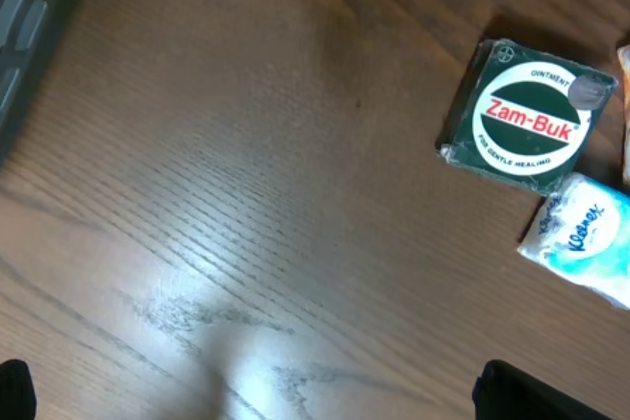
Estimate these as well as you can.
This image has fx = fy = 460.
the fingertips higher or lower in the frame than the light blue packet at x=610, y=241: lower
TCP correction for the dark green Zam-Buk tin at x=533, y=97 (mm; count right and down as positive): (142, -30)
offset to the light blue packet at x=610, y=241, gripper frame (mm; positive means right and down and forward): (186, 37, 135)
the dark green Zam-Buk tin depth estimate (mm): 226
